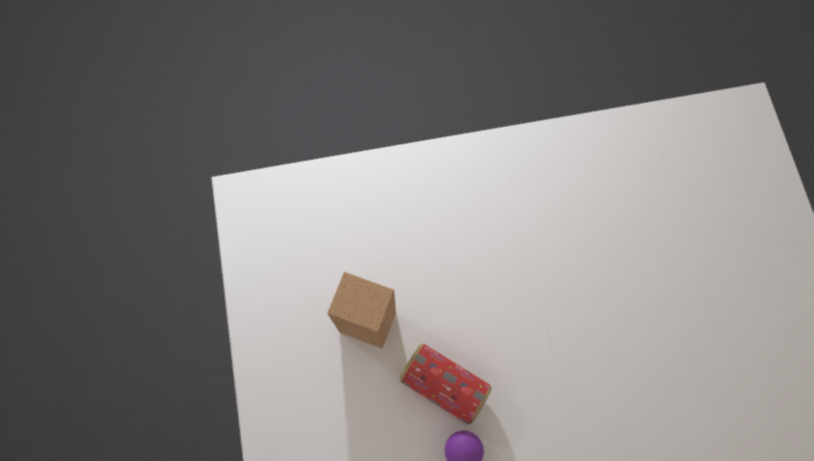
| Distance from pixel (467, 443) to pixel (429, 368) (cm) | 11.6 |
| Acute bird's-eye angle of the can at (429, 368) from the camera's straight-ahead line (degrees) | 58 |
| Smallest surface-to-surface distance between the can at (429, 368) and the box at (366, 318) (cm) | 4.7 |
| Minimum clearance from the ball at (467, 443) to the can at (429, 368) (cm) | 0.8 |
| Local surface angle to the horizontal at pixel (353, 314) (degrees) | 0 |
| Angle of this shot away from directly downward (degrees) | 17 |
